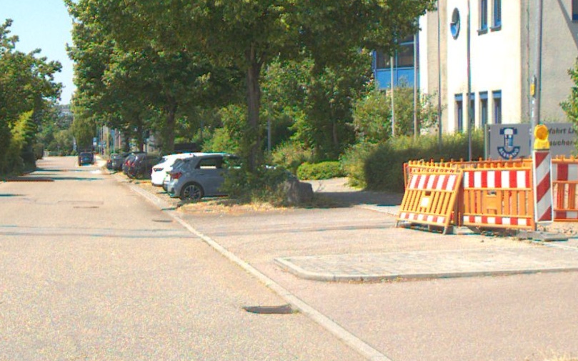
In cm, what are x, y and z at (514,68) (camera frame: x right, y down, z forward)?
(693, -332, 3658)

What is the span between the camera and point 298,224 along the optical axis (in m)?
23.8

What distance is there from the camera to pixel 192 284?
46.6 feet

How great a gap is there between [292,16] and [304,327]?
18622mm

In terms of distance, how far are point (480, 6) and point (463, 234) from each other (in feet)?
69.5

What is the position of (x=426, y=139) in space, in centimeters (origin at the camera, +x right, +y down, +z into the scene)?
(434, -123, 3724)

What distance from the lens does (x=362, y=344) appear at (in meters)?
9.65

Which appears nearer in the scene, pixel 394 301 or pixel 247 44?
pixel 394 301

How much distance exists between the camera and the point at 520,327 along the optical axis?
10.4 m

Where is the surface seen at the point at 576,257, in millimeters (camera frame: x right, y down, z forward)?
(3675, 943, 15323)

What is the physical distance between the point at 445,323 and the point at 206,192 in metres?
24.3

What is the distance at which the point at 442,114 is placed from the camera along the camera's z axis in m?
42.9

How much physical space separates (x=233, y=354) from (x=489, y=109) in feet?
100

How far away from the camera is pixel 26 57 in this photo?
7371 centimetres

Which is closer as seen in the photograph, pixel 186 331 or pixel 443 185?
pixel 186 331

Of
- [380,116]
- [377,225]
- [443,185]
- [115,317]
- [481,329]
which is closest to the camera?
[481,329]

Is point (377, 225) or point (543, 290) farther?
point (377, 225)

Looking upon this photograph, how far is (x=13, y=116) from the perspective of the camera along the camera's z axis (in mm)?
69830

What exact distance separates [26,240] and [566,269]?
10.5 m

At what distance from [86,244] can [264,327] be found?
10038mm

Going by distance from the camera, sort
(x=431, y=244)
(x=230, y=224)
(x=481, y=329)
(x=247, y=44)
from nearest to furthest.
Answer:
(x=481, y=329)
(x=431, y=244)
(x=230, y=224)
(x=247, y=44)

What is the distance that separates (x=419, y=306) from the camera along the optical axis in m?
11.8

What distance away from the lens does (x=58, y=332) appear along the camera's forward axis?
33.2ft
